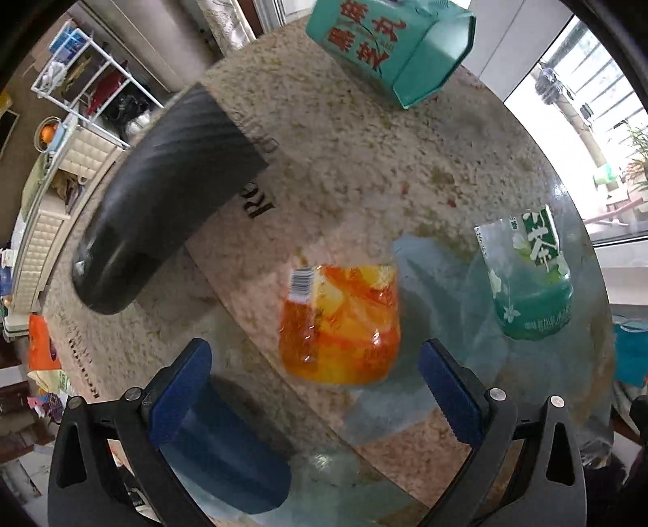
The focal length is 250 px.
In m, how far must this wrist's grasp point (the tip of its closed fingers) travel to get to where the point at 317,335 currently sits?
0.03

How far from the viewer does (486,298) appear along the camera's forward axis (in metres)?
0.16

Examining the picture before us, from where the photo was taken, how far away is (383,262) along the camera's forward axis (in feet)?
0.55

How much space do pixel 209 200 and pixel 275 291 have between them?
0.251ft

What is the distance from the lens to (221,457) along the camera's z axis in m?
0.12

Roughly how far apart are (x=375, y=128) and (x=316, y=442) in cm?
25.7

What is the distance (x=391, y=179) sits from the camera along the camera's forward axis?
16.8 cm

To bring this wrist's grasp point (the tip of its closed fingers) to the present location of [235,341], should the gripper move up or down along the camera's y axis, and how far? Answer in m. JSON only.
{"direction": "down", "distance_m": 0.019}

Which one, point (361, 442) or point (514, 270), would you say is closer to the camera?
point (514, 270)

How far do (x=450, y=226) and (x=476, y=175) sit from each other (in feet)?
0.18

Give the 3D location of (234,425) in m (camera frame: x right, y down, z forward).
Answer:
(-0.061, 0.112, 0.146)

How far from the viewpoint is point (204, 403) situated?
0.14 m

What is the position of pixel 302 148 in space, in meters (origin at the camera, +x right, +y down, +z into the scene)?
(-0.013, -0.092, 0.174)

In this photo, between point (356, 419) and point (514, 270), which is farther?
point (356, 419)

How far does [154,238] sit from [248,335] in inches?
3.76

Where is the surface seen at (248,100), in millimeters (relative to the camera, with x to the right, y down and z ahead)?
(-63, -152, 179)

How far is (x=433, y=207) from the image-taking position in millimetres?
165

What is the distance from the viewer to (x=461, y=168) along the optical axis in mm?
164

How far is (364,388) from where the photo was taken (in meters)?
0.17

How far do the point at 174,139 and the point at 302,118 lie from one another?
0.11m

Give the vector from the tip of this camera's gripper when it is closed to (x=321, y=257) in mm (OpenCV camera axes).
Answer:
(2, -43, 41)

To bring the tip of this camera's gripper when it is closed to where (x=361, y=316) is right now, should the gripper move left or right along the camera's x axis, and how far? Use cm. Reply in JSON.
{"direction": "right", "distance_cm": 1.9}

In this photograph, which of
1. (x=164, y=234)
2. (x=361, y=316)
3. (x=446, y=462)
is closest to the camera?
(x=361, y=316)

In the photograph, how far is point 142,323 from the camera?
0.18 m

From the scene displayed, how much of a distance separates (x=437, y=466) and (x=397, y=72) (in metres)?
0.31

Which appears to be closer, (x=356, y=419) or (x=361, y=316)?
(x=361, y=316)

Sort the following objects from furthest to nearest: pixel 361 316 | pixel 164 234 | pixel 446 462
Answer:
pixel 446 462
pixel 164 234
pixel 361 316
